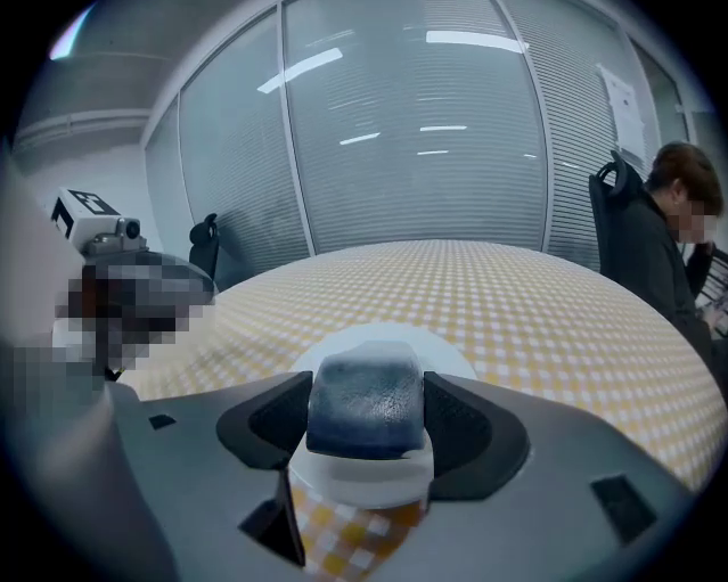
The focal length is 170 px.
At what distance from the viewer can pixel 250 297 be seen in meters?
0.344

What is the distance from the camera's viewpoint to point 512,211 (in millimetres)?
519

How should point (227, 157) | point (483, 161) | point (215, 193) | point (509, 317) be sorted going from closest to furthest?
point (509, 317), point (483, 161), point (227, 157), point (215, 193)

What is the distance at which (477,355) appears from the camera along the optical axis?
13.4 cm

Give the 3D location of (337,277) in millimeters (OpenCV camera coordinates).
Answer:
(-56, -29, 366)

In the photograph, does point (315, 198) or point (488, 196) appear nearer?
point (488, 196)

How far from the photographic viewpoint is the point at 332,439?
0.067 m

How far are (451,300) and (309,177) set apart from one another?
0.779 m

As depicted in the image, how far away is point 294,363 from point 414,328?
0.128 m

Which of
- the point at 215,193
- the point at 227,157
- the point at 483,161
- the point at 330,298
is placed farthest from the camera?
the point at 215,193

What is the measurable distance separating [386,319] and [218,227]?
53.53 inches

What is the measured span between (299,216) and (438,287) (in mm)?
765

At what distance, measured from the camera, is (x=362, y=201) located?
667mm

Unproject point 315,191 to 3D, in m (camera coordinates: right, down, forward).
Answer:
(-0.222, -0.447, 0.697)

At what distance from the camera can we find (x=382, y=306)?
23.5cm

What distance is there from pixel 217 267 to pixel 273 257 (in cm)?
67.2

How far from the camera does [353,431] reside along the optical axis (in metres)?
0.070

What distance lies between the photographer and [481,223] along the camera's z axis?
22.90 inches

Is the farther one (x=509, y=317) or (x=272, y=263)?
(x=272, y=263)

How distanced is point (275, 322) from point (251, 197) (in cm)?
92.8

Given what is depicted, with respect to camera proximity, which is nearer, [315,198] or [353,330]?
[353,330]

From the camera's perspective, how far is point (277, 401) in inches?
2.35

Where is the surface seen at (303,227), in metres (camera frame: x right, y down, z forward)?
(-0.294, -0.310, 0.783)
